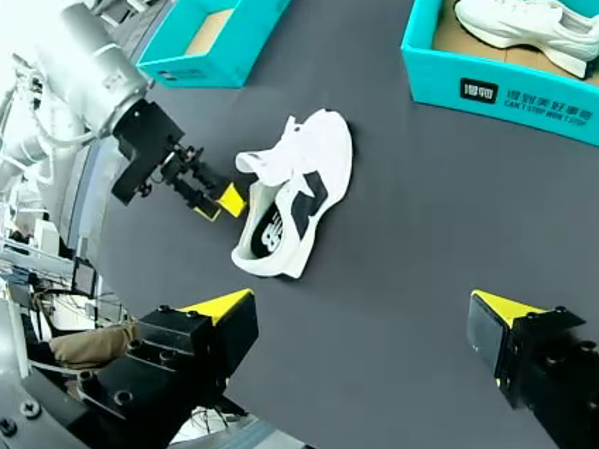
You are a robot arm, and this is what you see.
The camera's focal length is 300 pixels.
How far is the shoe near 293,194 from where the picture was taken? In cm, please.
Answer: 43.4 centimetres.
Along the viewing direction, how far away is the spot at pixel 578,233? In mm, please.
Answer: 296 millimetres.
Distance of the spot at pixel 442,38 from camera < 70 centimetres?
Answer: Yes.
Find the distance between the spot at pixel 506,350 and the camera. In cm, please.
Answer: 7.4 centimetres.
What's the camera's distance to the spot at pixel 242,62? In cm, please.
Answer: 60.2 centimetres.
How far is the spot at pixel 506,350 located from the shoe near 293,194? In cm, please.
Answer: 37.8 centimetres.
